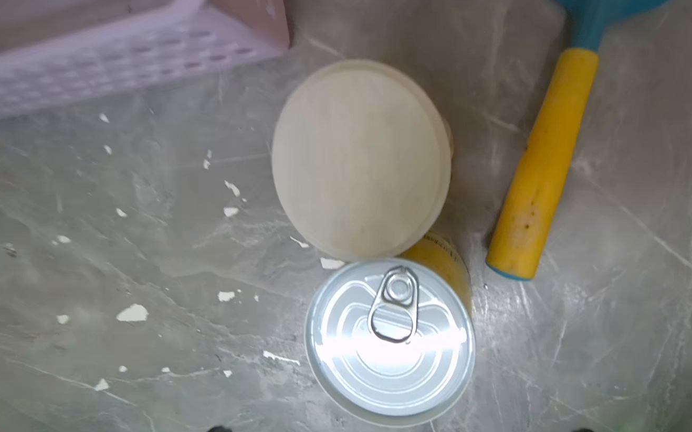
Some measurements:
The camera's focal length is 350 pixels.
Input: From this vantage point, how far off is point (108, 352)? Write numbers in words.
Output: twenty-nine centimetres
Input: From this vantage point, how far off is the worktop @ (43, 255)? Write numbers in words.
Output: twenty-nine centimetres
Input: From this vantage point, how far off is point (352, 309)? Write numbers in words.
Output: fifteen centimetres
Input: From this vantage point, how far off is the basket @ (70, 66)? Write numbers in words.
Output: seventeen centimetres
